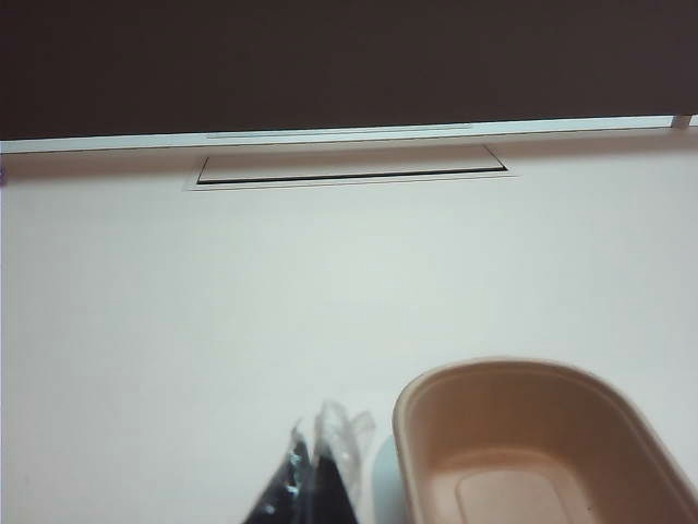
**Which way, and how far, should the hand shift sideways to be centered on the beige moulded-pulp lunchbox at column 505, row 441? Round it.**
3 inches to the right

